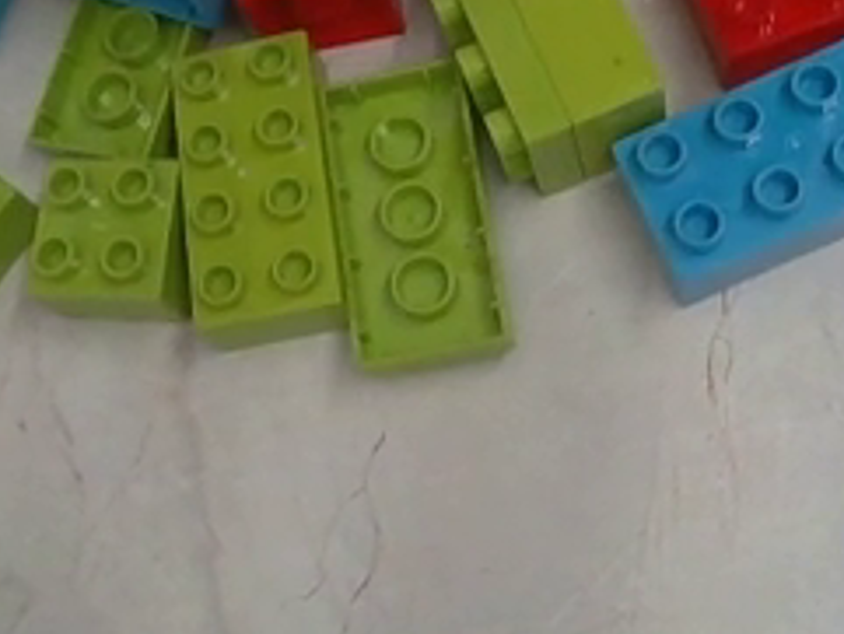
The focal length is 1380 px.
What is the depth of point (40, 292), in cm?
29.8
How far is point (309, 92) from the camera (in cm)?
29.6
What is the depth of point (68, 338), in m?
0.312
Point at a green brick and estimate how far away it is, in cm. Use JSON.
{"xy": [422, 267], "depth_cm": 28.6}
